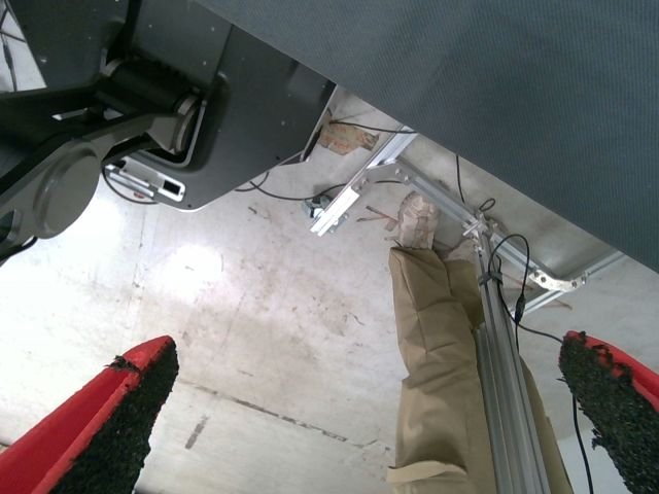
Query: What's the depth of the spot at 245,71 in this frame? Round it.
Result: 0.83 m
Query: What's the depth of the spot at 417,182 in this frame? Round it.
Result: 1.14 m
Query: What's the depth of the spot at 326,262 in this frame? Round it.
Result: 1.51 m
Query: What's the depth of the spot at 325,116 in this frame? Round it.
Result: 0.95 m
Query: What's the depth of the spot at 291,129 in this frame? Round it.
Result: 0.89 m
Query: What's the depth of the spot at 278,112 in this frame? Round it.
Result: 0.87 m
